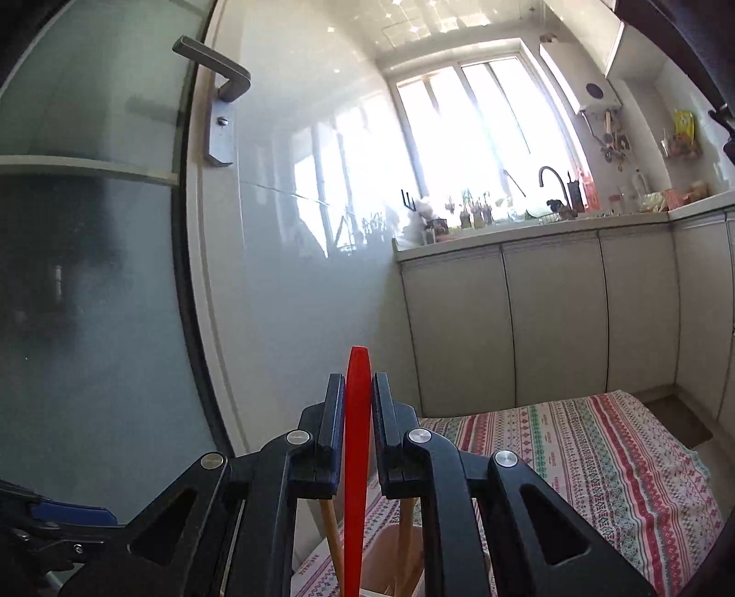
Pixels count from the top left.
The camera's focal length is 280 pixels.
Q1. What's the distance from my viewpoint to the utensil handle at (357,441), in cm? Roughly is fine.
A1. ~10 cm

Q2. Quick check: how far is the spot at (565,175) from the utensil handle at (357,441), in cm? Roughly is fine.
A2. ~183 cm

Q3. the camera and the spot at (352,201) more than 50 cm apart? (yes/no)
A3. yes

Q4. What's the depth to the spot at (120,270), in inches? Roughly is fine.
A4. ~7 in

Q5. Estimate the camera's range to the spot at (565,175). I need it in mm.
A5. ~1179 mm

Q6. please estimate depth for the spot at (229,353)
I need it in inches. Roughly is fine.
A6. ~10 in

